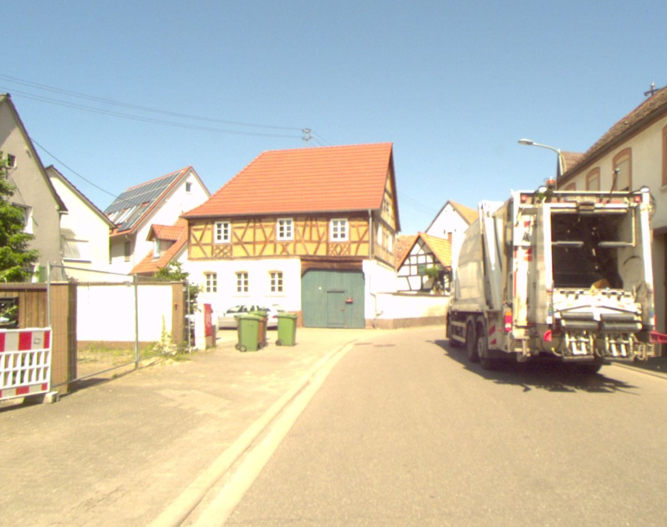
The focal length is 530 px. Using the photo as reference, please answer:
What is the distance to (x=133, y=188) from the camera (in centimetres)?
5227

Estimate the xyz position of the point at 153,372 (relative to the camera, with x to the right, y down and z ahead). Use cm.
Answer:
(-398, 245, 1182)

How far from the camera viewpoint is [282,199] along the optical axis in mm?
30953

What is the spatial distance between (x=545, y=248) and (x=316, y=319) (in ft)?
72.3

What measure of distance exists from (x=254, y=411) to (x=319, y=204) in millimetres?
22590

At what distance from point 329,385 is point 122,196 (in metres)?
46.6

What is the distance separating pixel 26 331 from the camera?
835 cm

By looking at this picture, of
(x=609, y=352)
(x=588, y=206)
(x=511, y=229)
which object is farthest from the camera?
(x=511, y=229)

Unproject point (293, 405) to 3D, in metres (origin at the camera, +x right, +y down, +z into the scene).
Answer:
(-0.64, 2.36, 8.57)

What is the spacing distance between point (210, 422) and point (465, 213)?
1446 inches

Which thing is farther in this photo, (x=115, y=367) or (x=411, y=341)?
(x=411, y=341)

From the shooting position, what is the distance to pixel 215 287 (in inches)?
1229

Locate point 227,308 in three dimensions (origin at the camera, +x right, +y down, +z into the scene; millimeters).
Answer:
(-6005, 2640, 30589)

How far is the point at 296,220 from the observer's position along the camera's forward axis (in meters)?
29.8

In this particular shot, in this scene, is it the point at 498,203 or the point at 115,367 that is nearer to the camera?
the point at 498,203

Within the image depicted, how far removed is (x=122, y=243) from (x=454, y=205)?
2660 centimetres

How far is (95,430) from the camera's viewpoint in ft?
22.0

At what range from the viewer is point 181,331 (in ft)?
47.1

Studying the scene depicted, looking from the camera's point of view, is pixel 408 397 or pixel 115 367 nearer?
pixel 408 397

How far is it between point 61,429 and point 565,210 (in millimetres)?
7393

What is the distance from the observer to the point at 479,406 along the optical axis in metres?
7.74

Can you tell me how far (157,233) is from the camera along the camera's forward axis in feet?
129

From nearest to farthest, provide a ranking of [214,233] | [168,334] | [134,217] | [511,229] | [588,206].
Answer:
[588,206]
[511,229]
[168,334]
[214,233]
[134,217]
